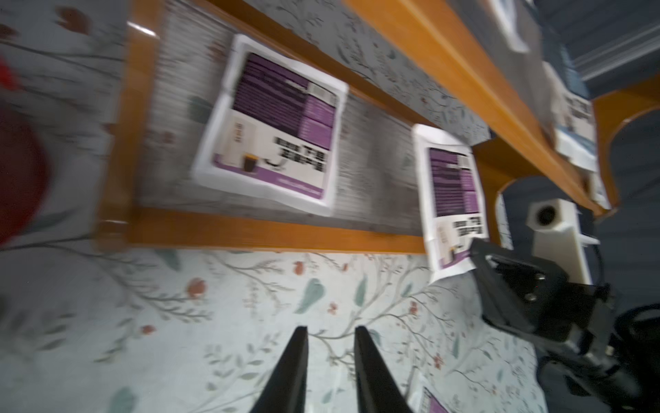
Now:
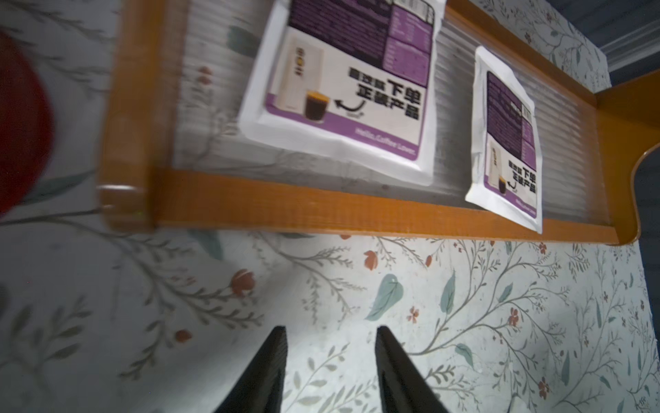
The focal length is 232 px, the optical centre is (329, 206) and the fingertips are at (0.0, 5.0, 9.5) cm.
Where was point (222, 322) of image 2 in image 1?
[179, 318]
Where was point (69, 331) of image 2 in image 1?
[56, 329]
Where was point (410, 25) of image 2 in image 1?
[319, 108]
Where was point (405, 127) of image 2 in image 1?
[314, 177]
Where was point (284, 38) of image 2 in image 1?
[228, 117]
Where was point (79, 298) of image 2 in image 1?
[65, 304]
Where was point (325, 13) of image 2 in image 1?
[258, 100]
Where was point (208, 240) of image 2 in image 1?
[169, 257]
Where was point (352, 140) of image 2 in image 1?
[276, 185]
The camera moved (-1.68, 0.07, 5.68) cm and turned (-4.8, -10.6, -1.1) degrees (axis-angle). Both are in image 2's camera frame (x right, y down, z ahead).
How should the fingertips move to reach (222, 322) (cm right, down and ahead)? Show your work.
In image 1: (179, 318)
Lens distortion: small
Without the rotation = (179, 318) rotated by (4.8, 10.6, 1.1) degrees = (236, 284)
Shift in y = 284 - 322 = -38 px
Pixels from centre = 284 - 206 = 78 px
Depth = (focal length * move down - pixels from centre * move ahead) / shift = (232 * 0.07 - 78 * 5.68) / (-38) = (16.24 - 443.04) / (-38) = -426.8 / (-38) = 11.2 cm
Right of the camera ≈ -5.2 cm
Down from the camera ≈ 5.3 cm
From the fingertips = (right, down, depth) - fingertips = (-5.2, 5.3, 11.2) - (0.0, 5.0, 9.5) = (-5.2, 0.3, 1.7) cm
Between the fingers? no
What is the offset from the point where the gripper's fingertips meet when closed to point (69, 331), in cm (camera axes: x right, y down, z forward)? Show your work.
In image 1: (56, 329)
Lens distortion: small
Without the rotation = (56, 329) rotated by (4.8, 10.6, 1.1) degrees = (146, 284)
Shift in x = 146 - 69 = 77 px
Pixels from centre = 146 - 329 = -183 px
Depth = (focal length * move right - pixels from centre * move ahead) / shift = (232 * (-1.68) - (-183) * 5.68) / 77 = (-389.76 - (-1039.44)) / 77 = 649.68 / 77 = 8.4 cm
Right of the camera ≈ -9.5 cm
Down from the camera ≈ 4.3 cm
From the fingertips = (right, down, depth) - fingertips = (-9.5, 4.3, 8.4) - (0.0, 5.0, 9.5) = (-9.5, -0.7, -1.1) cm
Between the fingers? no
